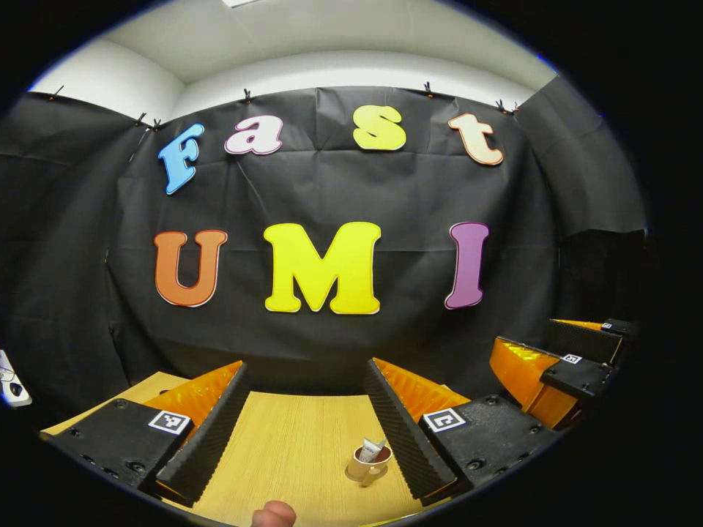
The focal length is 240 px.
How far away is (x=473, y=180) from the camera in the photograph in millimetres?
701

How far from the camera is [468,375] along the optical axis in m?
0.631

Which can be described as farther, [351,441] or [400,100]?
[400,100]

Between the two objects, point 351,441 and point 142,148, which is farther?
point 142,148

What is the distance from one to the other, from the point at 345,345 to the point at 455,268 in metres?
0.417

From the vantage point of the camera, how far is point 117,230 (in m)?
0.542

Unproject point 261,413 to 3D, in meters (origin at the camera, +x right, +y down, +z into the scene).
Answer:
(-0.219, 0.462, 0.471)

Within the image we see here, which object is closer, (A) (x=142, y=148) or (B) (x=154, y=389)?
(B) (x=154, y=389)

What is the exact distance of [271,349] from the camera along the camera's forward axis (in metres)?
0.614

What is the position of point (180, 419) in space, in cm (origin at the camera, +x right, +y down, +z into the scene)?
(-6.1, 6.9, 5.1)

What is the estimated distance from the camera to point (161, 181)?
23.66 inches

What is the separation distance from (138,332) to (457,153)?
1.364 m

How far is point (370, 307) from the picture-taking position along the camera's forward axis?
64.7 cm

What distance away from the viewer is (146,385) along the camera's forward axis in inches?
16.43

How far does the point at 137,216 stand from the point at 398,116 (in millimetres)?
1048

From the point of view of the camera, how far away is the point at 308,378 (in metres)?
0.624

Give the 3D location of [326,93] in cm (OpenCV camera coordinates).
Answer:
(-5.2, -73.9, 66.7)

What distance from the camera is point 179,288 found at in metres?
0.591

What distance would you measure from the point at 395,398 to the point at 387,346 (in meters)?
0.600

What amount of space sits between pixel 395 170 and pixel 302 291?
50.0 cm

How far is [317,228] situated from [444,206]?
15.95 inches
